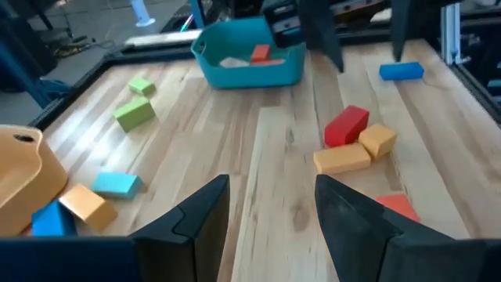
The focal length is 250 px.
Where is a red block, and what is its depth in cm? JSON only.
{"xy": [345, 125], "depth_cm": 32.0}
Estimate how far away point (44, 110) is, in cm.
49.2
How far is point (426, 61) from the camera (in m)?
0.449
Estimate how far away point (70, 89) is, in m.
0.536
